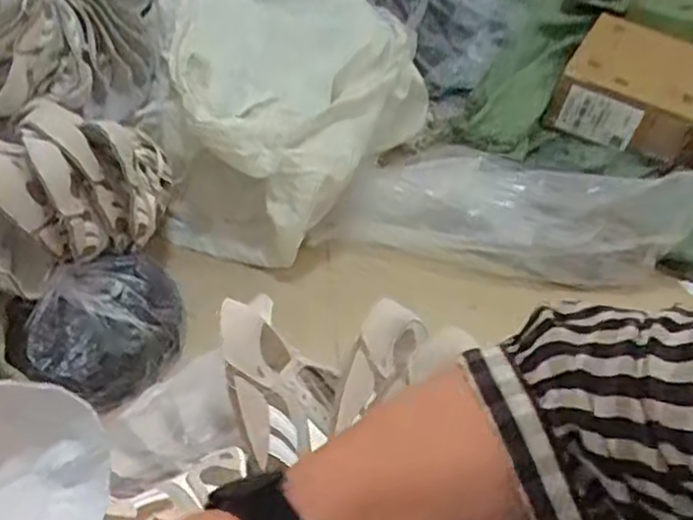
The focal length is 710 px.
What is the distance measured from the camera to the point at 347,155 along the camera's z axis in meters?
1.048

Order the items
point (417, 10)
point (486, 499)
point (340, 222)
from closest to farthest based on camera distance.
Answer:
point (486, 499), point (340, 222), point (417, 10)

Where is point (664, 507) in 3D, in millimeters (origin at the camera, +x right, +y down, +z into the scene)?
(126, 99, 290)

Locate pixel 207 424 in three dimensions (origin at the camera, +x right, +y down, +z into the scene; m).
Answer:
(-0.152, 0.180, 0.763)

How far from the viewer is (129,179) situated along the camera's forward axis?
95.8cm

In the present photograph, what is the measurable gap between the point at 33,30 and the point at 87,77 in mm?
99

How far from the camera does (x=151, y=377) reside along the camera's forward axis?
94.1 centimetres

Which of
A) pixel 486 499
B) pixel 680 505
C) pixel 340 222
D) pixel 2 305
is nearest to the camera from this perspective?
pixel 680 505

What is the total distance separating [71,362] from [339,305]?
0.448 m

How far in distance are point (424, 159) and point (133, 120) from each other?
1.677 feet

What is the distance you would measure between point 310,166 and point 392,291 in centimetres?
26.4

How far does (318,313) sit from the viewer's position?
1.196 metres

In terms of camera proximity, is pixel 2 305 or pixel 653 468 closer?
pixel 653 468

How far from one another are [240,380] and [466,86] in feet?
3.456

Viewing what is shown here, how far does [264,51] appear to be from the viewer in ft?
3.301

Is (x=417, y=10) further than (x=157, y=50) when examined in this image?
Yes

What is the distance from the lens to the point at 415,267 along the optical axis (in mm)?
1183

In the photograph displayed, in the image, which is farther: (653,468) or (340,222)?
(340,222)

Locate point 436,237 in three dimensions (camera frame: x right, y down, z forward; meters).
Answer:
(0.148, -0.037, 1.179)

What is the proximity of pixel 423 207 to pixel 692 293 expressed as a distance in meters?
0.479

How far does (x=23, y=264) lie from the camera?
0.956 m

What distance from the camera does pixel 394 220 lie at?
117.5 cm

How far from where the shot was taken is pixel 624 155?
138.5 centimetres
